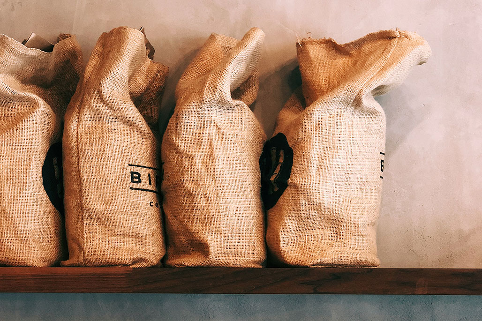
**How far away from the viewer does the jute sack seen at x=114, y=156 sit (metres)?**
0.974 m from the camera.

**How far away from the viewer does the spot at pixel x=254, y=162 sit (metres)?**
1.010 m from the camera.

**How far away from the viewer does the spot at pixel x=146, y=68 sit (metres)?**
1.067 m from the camera.

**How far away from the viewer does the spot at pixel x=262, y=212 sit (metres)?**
1.012 m from the camera.

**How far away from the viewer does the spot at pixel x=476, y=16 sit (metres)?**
1.172 m from the camera.

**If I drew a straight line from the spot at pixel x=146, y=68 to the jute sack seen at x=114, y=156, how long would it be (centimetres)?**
~17.3 cm

